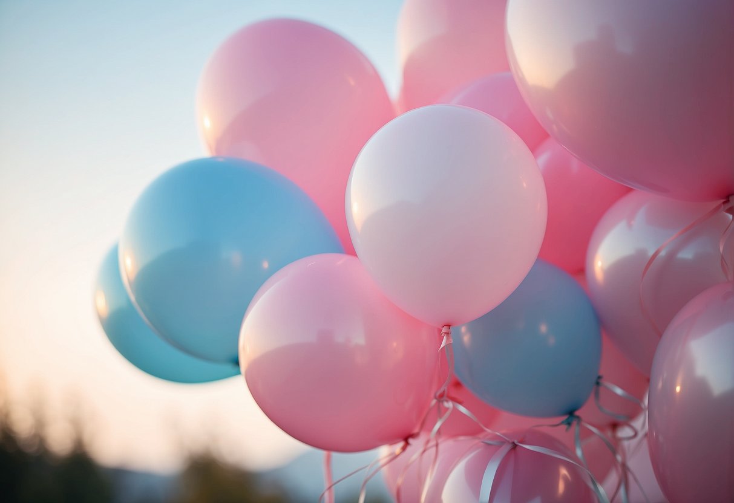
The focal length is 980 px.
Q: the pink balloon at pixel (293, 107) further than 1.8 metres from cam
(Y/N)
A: N.
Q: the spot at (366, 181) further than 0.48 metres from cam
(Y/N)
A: Y.
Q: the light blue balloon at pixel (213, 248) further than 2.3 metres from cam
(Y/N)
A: N.
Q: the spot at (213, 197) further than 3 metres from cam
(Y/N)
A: N.
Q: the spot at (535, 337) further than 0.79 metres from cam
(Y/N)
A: Y.
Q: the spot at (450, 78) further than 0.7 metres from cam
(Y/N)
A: Y.
